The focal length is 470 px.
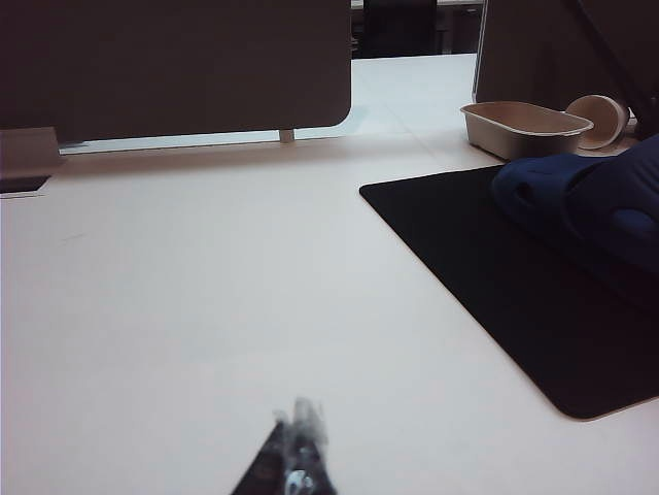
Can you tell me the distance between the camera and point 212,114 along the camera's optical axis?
0.700 meters

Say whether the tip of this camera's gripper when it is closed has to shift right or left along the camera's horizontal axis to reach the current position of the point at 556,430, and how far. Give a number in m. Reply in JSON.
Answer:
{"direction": "right", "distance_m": 0.135}

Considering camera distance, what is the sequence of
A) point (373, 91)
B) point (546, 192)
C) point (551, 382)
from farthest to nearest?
point (373, 91) > point (546, 192) > point (551, 382)

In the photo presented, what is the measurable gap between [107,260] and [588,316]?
1.361 ft

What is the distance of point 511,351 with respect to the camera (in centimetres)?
32.2

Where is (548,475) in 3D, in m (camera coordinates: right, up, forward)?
(0.111, -0.119, 0.245)

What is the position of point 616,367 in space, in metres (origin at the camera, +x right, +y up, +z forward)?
(0.182, -0.079, 0.305)

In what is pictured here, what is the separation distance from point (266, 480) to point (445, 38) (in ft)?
13.352

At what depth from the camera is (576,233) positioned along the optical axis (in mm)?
394

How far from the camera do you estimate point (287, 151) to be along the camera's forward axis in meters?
0.704

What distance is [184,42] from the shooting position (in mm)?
644

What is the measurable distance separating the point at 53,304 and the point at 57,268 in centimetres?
6.1

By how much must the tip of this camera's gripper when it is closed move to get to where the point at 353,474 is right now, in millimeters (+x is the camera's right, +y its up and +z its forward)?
(19, -83, 152)

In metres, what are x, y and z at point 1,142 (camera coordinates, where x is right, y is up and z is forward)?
(-0.458, 0.141, 0.642)

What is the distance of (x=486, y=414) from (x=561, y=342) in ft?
0.293

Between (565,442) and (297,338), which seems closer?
(565,442)

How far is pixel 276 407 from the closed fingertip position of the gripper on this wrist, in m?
0.202

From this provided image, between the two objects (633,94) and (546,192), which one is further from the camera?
(633,94)

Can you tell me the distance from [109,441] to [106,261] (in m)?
0.216

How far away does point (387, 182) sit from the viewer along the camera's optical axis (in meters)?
0.587

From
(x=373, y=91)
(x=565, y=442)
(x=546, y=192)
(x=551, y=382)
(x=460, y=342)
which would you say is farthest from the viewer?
(x=373, y=91)

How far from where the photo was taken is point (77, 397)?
0.297m

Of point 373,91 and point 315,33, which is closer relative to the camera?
point 315,33

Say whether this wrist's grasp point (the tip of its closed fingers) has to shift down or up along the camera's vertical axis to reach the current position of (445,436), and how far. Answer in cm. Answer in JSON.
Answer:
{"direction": "down", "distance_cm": 7.1}

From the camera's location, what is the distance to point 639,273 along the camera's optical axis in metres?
0.346

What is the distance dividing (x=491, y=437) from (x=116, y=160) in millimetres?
628

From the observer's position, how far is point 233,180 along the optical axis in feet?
1.989
